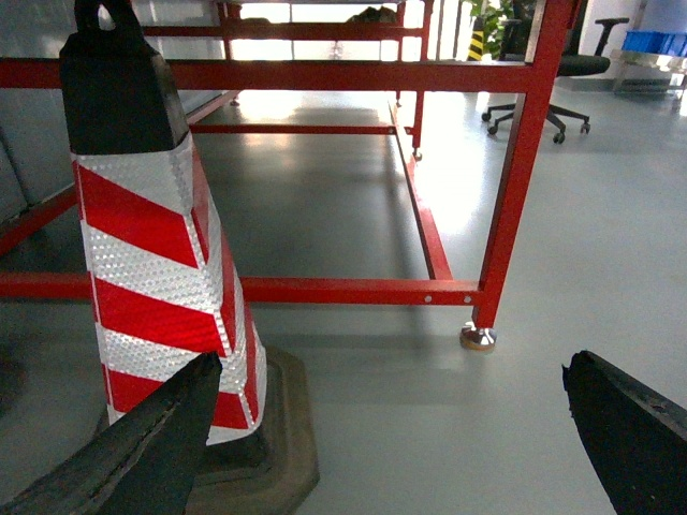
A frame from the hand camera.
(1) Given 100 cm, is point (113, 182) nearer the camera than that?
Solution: yes
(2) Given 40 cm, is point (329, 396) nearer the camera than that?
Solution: no
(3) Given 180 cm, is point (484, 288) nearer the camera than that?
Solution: yes
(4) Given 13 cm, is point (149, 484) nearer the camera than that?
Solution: yes
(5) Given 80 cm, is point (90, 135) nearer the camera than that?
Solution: yes
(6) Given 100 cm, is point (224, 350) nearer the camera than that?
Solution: yes
